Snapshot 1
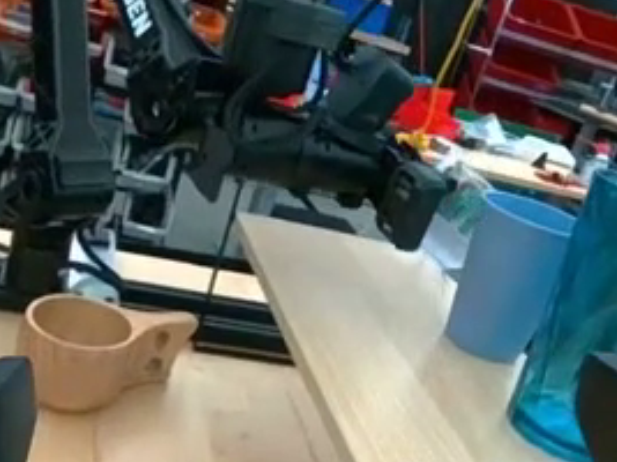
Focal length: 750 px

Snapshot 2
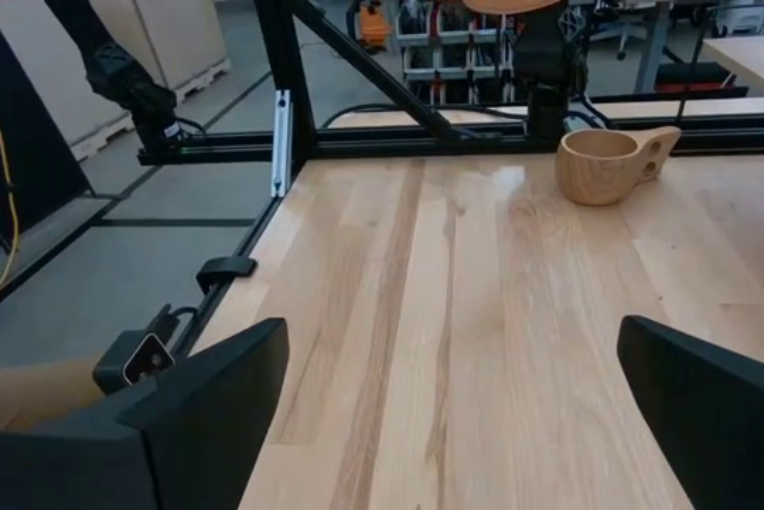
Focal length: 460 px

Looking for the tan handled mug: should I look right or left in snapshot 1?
left
